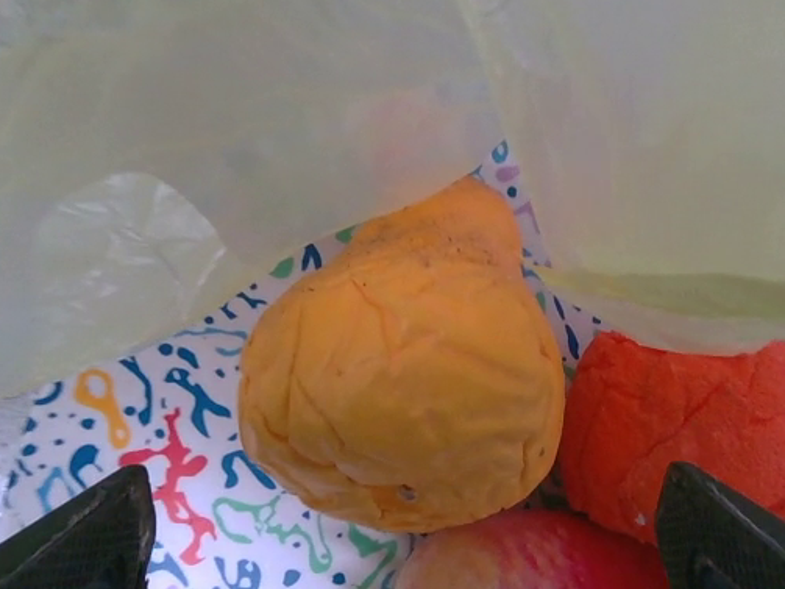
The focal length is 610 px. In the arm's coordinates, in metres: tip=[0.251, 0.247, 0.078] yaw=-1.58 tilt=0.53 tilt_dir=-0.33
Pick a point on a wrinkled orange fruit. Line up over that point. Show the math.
Wrinkled orange fruit: at (404, 369)
Going straight down, the gripper lands at: (398, 482)
Error right in the picture ≈ 0.001 m
Error up in the picture ≈ 0.020 m
Picture right, in the arm's axes = (cos(yaw), sin(yaw)) = (cos(-1.58), sin(-1.58)) = (-0.009, -1.000)
Picture up, in the arm's axes = (-sin(yaw), cos(yaw)) = (1.000, -0.009)
Move = error right × picture right + error up × picture up = 0.001 × (-0.009, -1.000) + 0.020 × (1.000, -0.009) = (0.020, -0.001) m
Goal = tip + move = (0.251, 0.247) + (0.020, -0.001) = (0.271, 0.246) m
Distance to move = √(0.020² + (-0.001)²) = 0.02002 m
Lined up to begin with (within 0.02 m)? 0.02002 ≥ 0.02, so no
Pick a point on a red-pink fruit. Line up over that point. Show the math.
Red-pink fruit: at (545, 586)
Going straight down, the gripper lands at: (398, 482)
Error right in the picture ≈ 0.033 m
Error up in the picture ≈ -0.027 m
Picture right, in the arm's axes = (cos(yaw), sin(yaw)) = (cos(-1.58), sin(-1.58)) = (-0.009, -1.000)
Picture up, in the arm's axes = (-sin(yaw), cos(yaw)) = (1.000, -0.009)
Move = error right × picture right + error up × picture up = 0.033 × (-0.009, -1.000) + (-0.027) × (1.000, -0.009) = (-0.027, -0.033) m
Goal = tip + move = (0.251, 0.247) + (-0.027, -0.033) = (0.224, 0.214) m
Distance to move = √((-0.027)² + (-0.033)²) = 0.043 m
Lined up to begin with (within 0.02 m)? 0.043 ≥ 0.02, so no
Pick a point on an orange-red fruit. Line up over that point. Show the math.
Orange-red fruit: at (701, 416)
Going straight down, the gripper lands at: (398, 482)
Error right in the picture ≈ 0.062 m
Error up in the picture ≈ 0.008 m
Picture right, in the arm's axes = (cos(yaw), sin(yaw)) = (cos(-1.58), sin(-1.58)) = (-0.009, -1.000)
Picture up, in the arm's axes = (-sin(yaw), cos(yaw)) = (1.000, -0.009)
Move = error right × picture right + error up × picture up = 0.062 × (-0.009, -1.000) + 0.008 × (1.000, -0.009) = (0.007, -0.062) m
Goal = tip + move = (0.251, 0.247) + (0.007, -0.062) = (0.258, 0.185) m
Distance to move = √(0.007² + (-0.062)²) = 0.062 m
Lined up to begin with (within 0.02 m)? 0.062 ≥ 0.02, so no
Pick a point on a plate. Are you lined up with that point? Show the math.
Plate: at (156, 431)
Going straight down, the gripper lands at: (398, 482)
Error right in the picture ≈ -0.050 m
Error up in the picture ≈ -0.001 m
Picture right, in the arm's axes = (cos(yaw), sin(yaw)) = (cos(-1.58), sin(-1.58)) = (-0.009, -1.000)
Picture up, in the arm's axes = (-sin(yaw), cos(yaw)) = (1.000, -0.009)
Move = error right × picture right + error up × picture up = -0.050 × (-0.009, -1.000) + (-0.001) × (1.000, -0.009) = (-0.001, 0.050) m
Goal = tip + move = (0.251, 0.247) + (-0.001, 0.050) = (0.250, 0.297) m
Distance to move = √((-0.001)² + 0.050²) = 0.050 m
Lined up (within 0.02 m)? 0.050 ≥ 0.02, so no
